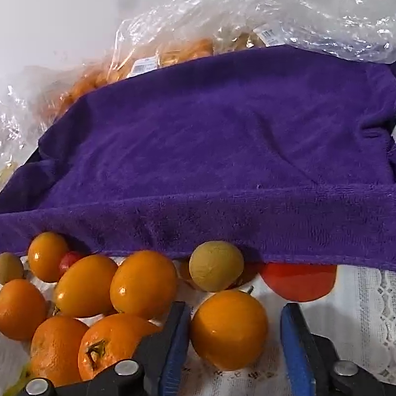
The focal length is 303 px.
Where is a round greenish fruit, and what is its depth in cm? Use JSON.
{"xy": [215, 267], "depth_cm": 13.7}
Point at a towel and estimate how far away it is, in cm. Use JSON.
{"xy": [242, 164], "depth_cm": 19.5}
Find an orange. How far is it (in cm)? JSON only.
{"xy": [228, 329], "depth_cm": 10.1}
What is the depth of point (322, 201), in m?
0.121
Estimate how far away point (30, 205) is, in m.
0.237
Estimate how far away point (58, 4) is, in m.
0.350
